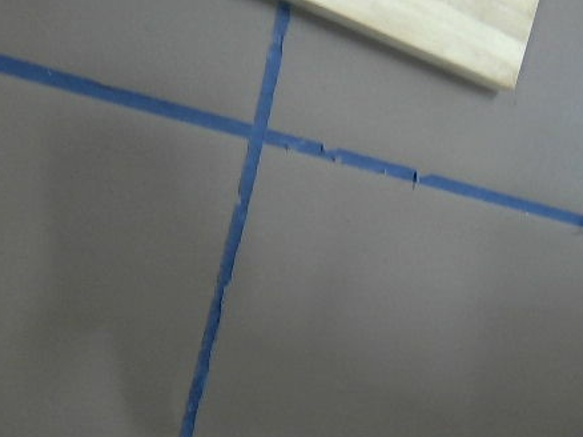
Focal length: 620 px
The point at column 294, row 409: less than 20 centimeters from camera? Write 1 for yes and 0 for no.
0

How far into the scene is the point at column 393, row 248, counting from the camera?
46 centimeters

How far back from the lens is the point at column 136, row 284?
39 centimeters

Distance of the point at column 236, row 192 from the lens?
41 centimeters

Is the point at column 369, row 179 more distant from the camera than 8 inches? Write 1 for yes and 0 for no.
1

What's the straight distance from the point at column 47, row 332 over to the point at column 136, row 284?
6 centimeters

